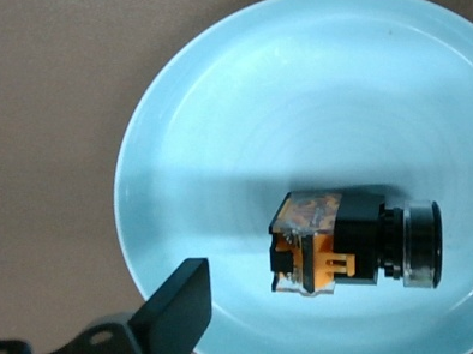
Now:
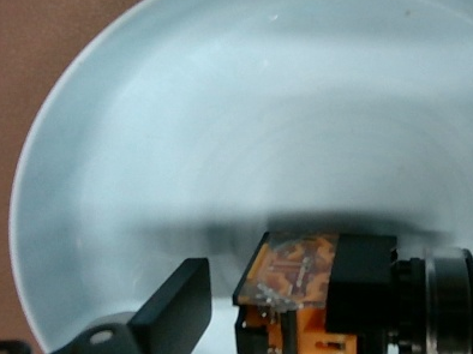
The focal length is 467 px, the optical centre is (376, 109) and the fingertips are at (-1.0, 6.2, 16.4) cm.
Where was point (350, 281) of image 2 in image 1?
[350, 220]
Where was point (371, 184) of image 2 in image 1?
[365, 156]
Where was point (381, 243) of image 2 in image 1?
[372, 199]
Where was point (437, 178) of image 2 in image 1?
[413, 152]
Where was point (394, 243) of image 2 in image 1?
[382, 199]
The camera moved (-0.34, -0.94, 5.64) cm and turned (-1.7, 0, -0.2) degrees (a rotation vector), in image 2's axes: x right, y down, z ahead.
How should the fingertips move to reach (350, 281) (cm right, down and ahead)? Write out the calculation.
Same point in image 1: (350, 220)
Lens distortion: small
Without the rotation = (350, 220) rotated by (1.7, 0, 0.2) degrees = (350, 205)
Parallax in y = 205 − 281 = -76 px
Pixels from centre = 205 − 109 = 96 px
Depth = (focal length × move down − pixels from centre × move ahead) / parallax = (467 × (-0.94) − 96 × 5.64) / (-76) = (-438.98 − 541.44) / (-76) = -980.42 / (-76) = 12.9 cm
Right of the camera = (x − centre x) × depth / focal length = (350 − 376) × 12.9 / 467 = -0.7 cm
Down from the camera = (y − centre y) × depth / focal length = (281 − 109) × 12.9 / 467 = 4.8 cm
Offset = (right, down, depth) − fingertips = (-0.7, 4.8, 12.9) − (-1.0, 6.2, 16.4) = (0.3, -1.4, -3.5) cm
Between the fingers? maybe
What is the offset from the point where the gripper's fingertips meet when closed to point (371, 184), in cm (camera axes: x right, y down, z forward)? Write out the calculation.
Same point in image 1: (365, 156)
Lens distortion: small
Without the rotation = (365, 156) rotated by (1.7, 0, 0.2) degrees = (365, 142)
Parallax in y = 142 − 184 = -42 px
Pixels from centre = 142 − 109 = 33 px
Depth = (focal length × move down − pixels from centre × move ahead) / parallax = (467 × (-0.94) − 33 × 5.64) / (-42) = (-438.98 − 186.12) / (-42) = -625.1 / (-42) = 14.9 cm
Right of the camera = (x − centre x) × depth / focal length = (371 − 376) × 14.9 / 467 = -0.2 cm
Down from the camera = (y − centre y) × depth / focal length = (184 − 109) × 14.9 / 467 = 2.4 cm
Offset = (right, down, depth) − fingertips = (-0.2, 2.4, 14.9) − (-1.0, 6.2, 16.4) = (0.8, -3.8, -1.5) cm
Between the fingers? no
